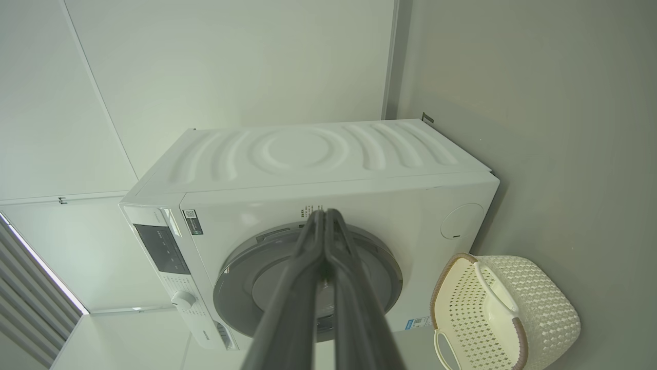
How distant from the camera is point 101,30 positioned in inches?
32.62

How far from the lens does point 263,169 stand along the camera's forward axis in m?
0.567

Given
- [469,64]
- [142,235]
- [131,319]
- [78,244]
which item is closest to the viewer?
[142,235]

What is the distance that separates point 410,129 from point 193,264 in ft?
2.351

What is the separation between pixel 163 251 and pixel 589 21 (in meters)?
0.886

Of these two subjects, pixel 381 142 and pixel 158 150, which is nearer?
pixel 381 142

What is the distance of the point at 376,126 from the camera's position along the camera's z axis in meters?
0.820

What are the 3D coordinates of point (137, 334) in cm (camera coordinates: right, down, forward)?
(-102.5, 79.9, 132.4)

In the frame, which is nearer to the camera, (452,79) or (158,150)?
(452,79)

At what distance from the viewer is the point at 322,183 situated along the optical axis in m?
0.536

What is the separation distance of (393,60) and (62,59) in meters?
1.210

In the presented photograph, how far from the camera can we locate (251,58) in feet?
3.095

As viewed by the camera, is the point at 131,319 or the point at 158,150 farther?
the point at 131,319

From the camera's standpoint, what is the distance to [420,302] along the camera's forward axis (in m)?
0.770

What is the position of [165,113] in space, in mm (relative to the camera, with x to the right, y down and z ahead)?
(-651, -289, 998)

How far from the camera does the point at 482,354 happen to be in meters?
0.581

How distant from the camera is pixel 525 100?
1.666 feet

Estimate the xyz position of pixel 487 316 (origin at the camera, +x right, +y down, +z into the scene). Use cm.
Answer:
(40.3, 33.2, 63.2)

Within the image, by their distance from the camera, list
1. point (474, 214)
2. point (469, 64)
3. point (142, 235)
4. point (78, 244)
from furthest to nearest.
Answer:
1. point (78, 244)
2. point (469, 64)
3. point (474, 214)
4. point (142, 235)

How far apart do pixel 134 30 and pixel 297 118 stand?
2.103 ft

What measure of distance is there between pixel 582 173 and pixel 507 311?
0.259 m

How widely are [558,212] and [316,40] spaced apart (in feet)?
2.946

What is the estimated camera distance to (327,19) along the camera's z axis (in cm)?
91.4
